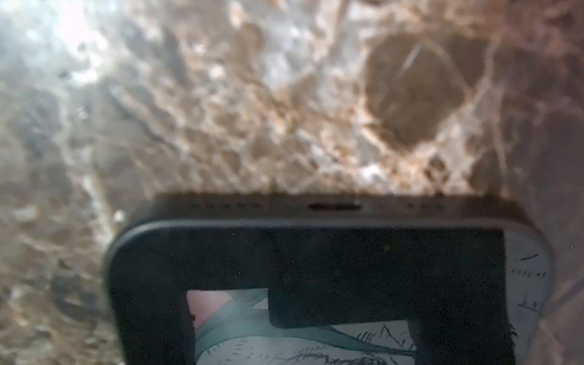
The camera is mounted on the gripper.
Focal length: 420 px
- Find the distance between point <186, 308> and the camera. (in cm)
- 7 centimeters
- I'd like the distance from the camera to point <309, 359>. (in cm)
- 7 centimeters
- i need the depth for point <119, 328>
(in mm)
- 68 millimeters
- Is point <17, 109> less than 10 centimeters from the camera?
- yes
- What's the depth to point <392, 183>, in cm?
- 7 centimeters
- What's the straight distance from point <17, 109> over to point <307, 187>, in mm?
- 42 millimeters
